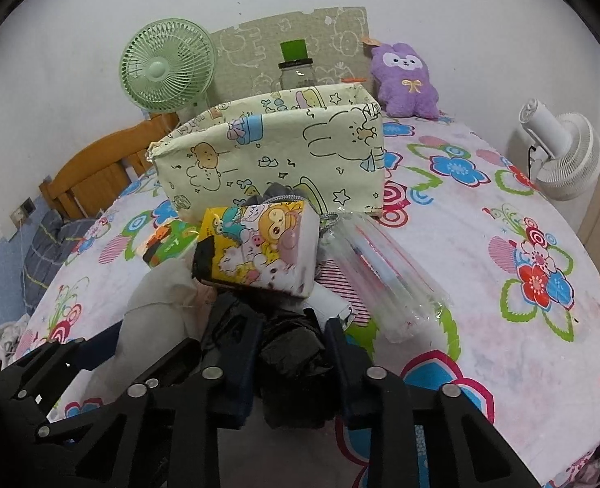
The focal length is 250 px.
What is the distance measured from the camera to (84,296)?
0.204 m

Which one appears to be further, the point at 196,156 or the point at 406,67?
the point at 406,67

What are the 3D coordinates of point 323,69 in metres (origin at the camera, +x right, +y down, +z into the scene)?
(0.061, -0.442, 0.518)

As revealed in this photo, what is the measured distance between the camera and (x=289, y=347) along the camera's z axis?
9.3cm

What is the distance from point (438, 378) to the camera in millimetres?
104

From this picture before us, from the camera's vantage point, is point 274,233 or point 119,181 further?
point 119,181

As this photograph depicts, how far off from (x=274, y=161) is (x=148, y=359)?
0.527ft

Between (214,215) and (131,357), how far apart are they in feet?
0.334

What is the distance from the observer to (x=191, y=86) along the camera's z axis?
1.271ft

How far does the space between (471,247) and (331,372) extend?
155 mm

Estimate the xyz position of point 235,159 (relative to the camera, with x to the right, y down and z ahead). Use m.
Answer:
(-0.050, -0.067, 0.183)

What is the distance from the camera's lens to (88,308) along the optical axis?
18.9 cm

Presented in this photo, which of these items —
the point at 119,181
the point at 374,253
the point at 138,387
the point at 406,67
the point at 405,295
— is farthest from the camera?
the point at 119,181

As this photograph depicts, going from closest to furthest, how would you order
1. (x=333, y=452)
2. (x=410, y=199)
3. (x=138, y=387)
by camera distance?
(x=138, y=387) → (x=333, y=452) → (x=410, y=199)

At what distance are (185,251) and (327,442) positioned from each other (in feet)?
0.536

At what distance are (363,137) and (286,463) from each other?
7.85 inches

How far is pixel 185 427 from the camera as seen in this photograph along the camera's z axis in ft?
0.154

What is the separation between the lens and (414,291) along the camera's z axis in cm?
12.9

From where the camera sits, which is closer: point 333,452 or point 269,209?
point 333,452

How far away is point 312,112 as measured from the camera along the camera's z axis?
0.152m

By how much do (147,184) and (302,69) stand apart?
37.9 centimetres

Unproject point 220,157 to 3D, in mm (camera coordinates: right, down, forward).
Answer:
(-62, -69, 183)

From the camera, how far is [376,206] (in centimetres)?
19.6
